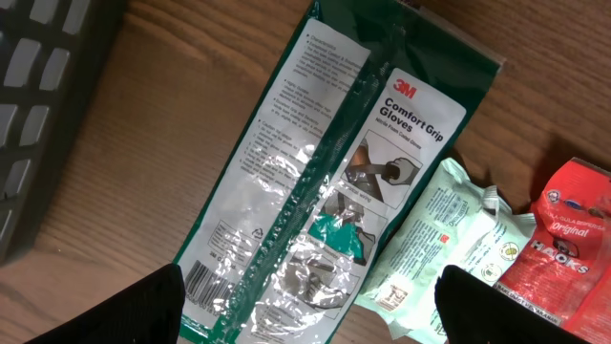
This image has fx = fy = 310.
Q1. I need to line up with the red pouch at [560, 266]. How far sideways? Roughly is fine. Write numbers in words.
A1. Right seventeen centimetres.

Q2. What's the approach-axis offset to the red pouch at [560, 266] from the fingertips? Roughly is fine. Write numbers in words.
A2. Nine centimetres.

